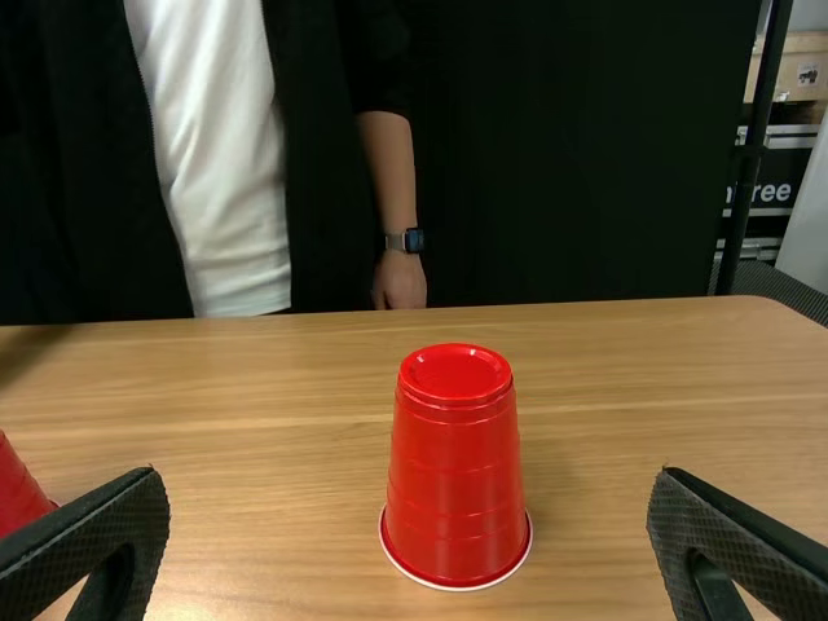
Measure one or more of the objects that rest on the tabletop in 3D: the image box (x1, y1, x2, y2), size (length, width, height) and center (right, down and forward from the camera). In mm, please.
1. red plastic cup: [379, 344, 532, 591], [69, 68, 116], [23, 91, 283] mm

